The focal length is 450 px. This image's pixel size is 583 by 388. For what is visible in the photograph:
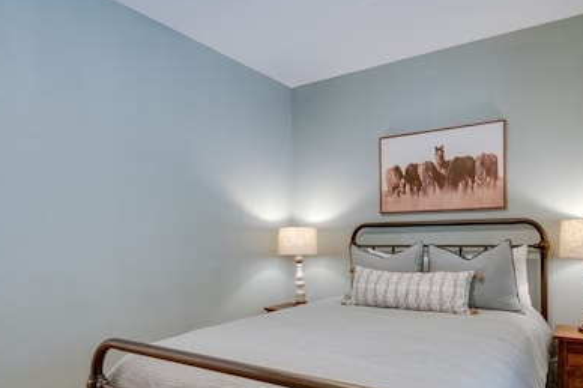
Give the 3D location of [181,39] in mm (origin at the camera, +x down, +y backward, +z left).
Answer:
(-1094, -3323, 803)

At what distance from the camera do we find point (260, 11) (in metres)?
3.06

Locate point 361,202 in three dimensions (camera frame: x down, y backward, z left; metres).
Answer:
(0.09, -3.97, -0.61)

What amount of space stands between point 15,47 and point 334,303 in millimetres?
2445

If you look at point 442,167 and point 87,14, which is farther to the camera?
point 442,167

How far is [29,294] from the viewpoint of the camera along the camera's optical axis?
2226mm

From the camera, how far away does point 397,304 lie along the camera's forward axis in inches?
111

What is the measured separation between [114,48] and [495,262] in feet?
8.91

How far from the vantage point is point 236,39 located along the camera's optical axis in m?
3.47

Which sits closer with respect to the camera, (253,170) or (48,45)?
(48,45)

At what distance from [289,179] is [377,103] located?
1.05 m

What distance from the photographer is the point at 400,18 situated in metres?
3.18

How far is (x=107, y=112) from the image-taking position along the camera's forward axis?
274 cm

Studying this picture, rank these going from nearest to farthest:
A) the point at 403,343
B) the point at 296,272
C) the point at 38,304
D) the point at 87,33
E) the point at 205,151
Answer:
the point at 403,343 < the point at 38,304 < the point at 87,33 < the point at 205,151 < the point at 296,272

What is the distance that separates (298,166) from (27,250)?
103 inches

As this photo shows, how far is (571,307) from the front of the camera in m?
3.04

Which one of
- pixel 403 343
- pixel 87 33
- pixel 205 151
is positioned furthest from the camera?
pixel 205 151

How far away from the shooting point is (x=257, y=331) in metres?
2.09

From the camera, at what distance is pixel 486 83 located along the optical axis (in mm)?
3499

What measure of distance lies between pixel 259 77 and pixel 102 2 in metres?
1.57

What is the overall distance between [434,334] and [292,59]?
2592 mm

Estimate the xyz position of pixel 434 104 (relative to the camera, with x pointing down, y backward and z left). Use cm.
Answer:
(-69, -369, -112)

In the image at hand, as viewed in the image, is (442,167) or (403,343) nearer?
(403,343)
